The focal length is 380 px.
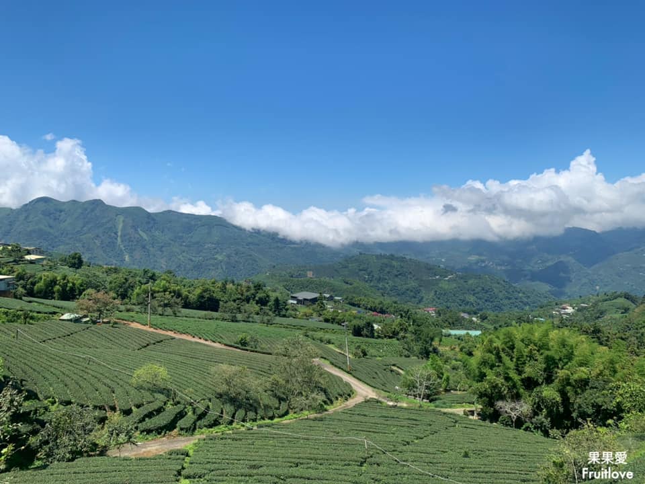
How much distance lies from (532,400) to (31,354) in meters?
61.8

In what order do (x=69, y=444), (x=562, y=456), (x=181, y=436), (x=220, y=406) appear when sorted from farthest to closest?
(x=220, y=406) → (x=181, y=436) → (x=69, y=444) → (x=562, y=456)

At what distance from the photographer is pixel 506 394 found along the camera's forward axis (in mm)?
49812

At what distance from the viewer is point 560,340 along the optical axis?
48.6 meters

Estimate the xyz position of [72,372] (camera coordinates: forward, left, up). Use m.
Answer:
(43.09, 28.07, -14.58)

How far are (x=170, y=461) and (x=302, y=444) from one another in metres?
11.0

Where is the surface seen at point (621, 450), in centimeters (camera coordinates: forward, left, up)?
(2189, -1705, -1185)

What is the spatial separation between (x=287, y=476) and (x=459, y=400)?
164 feet

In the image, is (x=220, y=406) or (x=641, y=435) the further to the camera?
(x=220, y=406)

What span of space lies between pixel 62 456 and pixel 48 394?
11.5 m

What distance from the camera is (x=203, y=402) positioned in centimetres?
4203

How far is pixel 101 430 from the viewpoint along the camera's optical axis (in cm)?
3133

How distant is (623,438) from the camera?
100 ft

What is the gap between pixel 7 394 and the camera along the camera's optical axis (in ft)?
75.6

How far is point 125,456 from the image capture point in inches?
1179

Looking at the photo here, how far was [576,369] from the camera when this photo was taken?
46.4 m

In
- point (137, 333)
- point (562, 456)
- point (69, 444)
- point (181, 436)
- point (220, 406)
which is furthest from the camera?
point (137, 333)

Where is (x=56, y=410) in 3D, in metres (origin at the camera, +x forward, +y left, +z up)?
(33.09, 22.89, -14.49)

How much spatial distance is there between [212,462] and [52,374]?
24817 millimetres

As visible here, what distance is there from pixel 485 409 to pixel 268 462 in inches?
1423

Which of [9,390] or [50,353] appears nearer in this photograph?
[9,390]

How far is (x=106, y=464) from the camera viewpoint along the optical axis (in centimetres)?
2642
